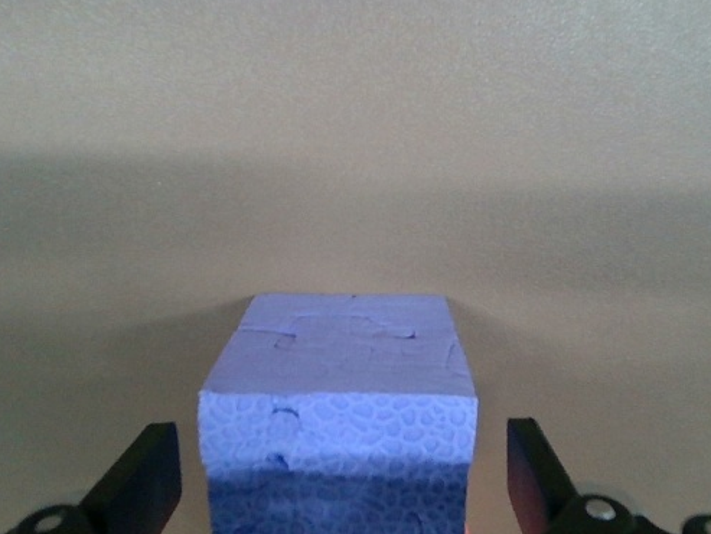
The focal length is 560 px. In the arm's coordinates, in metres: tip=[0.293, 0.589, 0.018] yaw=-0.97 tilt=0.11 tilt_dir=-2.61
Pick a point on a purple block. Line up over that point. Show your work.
Purple block: at (336, 432)
Where the gripper would land: (346, 427)
Error right in the picture ≈ 0.000 m
Error up in the picture ≈ 0.023 m
Picture right, in the arm's axes = (cos(yaw), sin(yaw)) = (cos(-0.97), sin(-0.97)) = (0.565, -0.825)
Picture up, in the arm's axes = (-sin(yaw), cos(yaw)) = (0.825, 0.565)
Move = error right × picture right + error up × picture up = 0.000 × (0.565, -0.825) + 0.023 × (0.825, 0.565) = (0.019, 0.013) m
Goal = tip + move = (0.293, 0.589) + (0.019, 0.013) = (0.312, 0.602) m
Distance to move = √(0.019² + 0.013²) = 0.023 m
Lined up before the move (within 0.02 m)? 0.023 ≥ 0.02, so no
